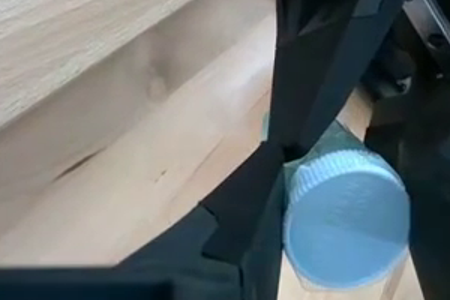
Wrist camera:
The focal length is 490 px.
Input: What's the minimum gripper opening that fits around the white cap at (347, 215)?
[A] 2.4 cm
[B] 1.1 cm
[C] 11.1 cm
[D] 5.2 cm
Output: A
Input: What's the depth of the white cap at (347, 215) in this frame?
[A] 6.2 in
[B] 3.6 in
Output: B
